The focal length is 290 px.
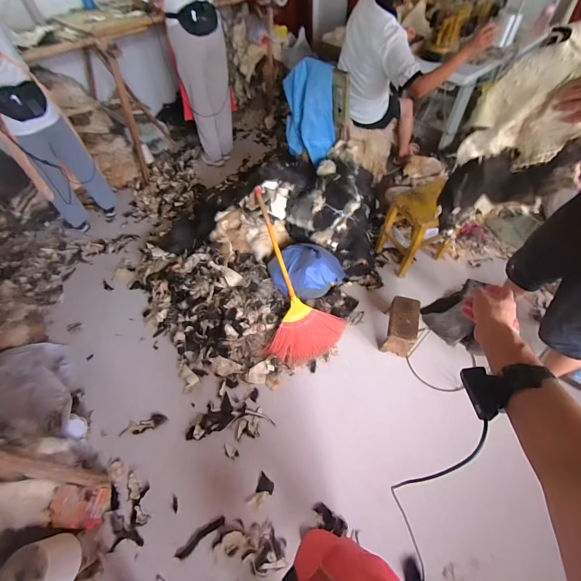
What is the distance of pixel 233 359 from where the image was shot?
4.603 feet

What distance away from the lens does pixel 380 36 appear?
124.6cm

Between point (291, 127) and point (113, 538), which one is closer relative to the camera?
point (113, 538)

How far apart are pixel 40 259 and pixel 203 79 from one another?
1512mm

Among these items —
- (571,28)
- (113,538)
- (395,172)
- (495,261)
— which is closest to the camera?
(571,28)

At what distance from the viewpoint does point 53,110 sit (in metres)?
1.43

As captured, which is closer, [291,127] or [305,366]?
[305,366]

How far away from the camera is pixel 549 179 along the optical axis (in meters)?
0.73

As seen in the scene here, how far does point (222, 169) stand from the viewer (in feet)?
7.16

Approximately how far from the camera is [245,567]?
100.8 centimetres

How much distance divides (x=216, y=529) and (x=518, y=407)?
1.16 meters

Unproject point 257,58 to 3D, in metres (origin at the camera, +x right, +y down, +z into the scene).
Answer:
(-0.241, -1.690, 2.111)

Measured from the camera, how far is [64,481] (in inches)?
41.02

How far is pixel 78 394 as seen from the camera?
133.9 cm

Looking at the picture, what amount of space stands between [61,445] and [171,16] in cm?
212.6

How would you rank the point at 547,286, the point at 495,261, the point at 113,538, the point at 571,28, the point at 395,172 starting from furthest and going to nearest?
the point at 395,172 → the point at 495,261 → the point at 547,286 → the point at 113,538 → the point at 571,28

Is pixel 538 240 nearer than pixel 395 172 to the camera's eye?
Yes

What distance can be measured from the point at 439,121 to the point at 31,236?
2966 millimetres

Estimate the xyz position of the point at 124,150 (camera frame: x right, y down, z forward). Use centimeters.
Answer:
(-114.4, -96.2, 199.8)

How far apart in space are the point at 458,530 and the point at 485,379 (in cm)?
99.0

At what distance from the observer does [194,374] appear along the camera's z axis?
4.597 ft

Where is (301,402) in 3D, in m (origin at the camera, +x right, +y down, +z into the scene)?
(0.051, 0.516, 1.336)

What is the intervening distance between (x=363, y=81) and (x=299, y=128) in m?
0.40
